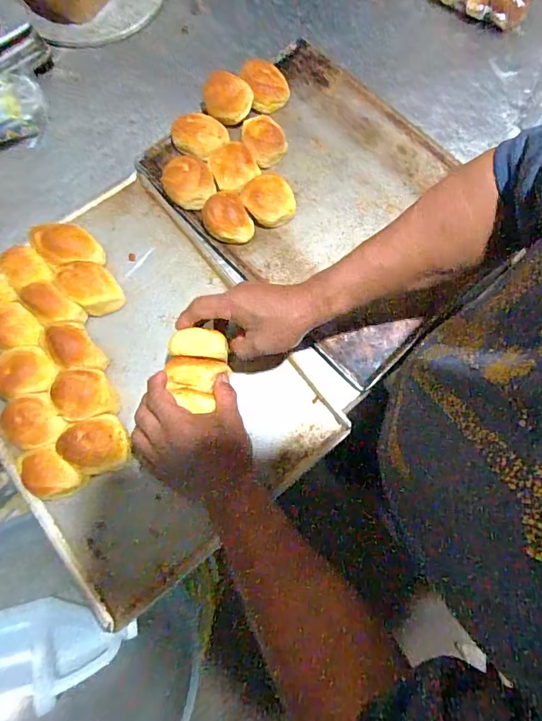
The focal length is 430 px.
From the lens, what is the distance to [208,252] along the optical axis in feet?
1.874

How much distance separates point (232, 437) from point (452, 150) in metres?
0.517

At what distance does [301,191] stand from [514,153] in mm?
301

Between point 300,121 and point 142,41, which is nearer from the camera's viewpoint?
point 300,121

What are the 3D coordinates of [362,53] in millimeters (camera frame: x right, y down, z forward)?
(151, -492, 638)

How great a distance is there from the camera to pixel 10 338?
0.516m

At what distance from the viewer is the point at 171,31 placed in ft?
2.167

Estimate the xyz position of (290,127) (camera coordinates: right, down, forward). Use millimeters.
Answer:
(34, -337, 594)

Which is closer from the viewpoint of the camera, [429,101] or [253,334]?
[253,334]

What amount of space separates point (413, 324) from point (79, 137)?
54.3cm

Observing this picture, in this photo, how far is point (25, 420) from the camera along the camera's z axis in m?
0.490

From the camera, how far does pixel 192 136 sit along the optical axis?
58.1cm

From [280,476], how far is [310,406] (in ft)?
0.283

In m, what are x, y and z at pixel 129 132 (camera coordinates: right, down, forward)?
(-0.197, -0.336, 0.627)

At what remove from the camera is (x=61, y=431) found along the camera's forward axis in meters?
0.505

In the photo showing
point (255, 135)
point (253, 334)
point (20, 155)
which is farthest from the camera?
point (20, 155)

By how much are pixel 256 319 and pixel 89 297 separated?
226 millimetres

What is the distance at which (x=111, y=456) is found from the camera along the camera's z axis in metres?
0.485

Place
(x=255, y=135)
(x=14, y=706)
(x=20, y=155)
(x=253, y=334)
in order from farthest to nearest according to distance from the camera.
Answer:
1. (x=14, y=706)
2. (x=20, y=155)
3. (x=255, y=135)
4. (x=253, y=334)

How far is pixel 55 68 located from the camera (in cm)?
65.1

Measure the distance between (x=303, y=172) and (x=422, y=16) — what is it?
351 mm

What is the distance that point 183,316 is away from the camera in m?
0.474

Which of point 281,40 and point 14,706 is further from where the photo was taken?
point 14,706
